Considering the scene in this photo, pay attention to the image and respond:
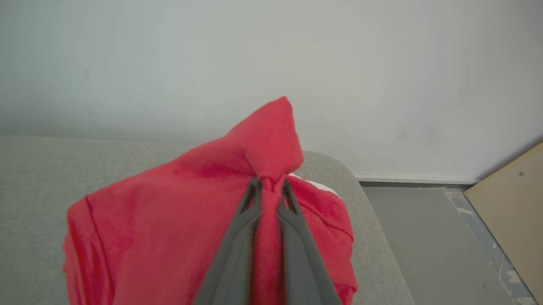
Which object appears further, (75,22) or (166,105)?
(166,105)

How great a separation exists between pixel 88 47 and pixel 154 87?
11.2 cm

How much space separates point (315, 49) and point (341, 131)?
234 millimetres

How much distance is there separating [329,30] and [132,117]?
428 mm

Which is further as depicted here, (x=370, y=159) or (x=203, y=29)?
(x=370, y=159)

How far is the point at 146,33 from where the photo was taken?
326 millimetres

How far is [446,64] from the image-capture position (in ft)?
1.345

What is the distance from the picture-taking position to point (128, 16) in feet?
1.002

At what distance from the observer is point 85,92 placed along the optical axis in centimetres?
38.9

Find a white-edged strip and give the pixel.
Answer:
(314, 183)

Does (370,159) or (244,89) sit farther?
(370,159)

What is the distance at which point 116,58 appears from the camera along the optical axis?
350 mm

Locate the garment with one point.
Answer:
[169,212]

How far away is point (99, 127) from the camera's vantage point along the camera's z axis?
1.487 ft

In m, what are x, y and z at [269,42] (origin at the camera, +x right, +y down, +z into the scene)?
(-0.003, -0.189, 0.359)

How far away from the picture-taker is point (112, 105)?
0.417 meters

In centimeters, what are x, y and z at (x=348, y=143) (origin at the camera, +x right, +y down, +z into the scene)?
(21.3, -2.2, 58.1)

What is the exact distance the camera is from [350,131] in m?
0.545

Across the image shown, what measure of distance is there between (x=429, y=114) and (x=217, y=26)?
0.524 metres
